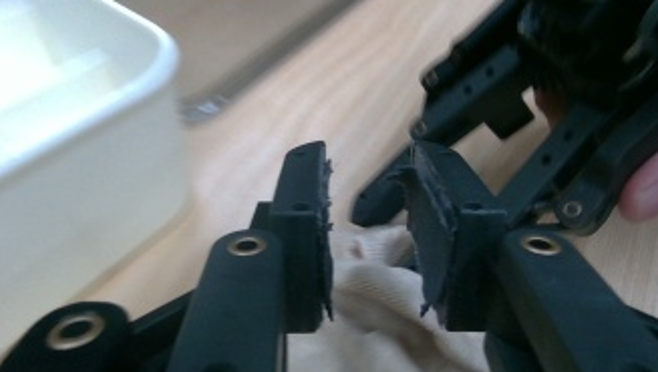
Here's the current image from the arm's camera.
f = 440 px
Which one is more distant from the lens: the spot at pixel (192, 228) or the spot at pixel (345, 129)?
[A] the spot at pixel (345, 129)
[B] the spot at pixel (192, 228)
Answer:
A
What's the camera depth reading for the spot at pixel (395, 206)?
[A] 11 cm
[B] 31 cm
[C] 18 cm
[D] 6 cm
Answer:
C
Give the range difference of the spot at pixel (176, 234) relative to the spot at pixel (646, 47).
[A] 14 cm
[B] 7 cm
Answer:
B
Tell me how far into the scene the spot at pixel (107, 272) sits, measured from the camera.
[A] 18 cm
[B] 29 cm
[C] 11 cm
Answer:
A
what depth is the spot at pixel (656, 75) at
[A] 26 cm
[B] 9 cm
[C] 19 cm
[D] 13 cm
Answer:
D
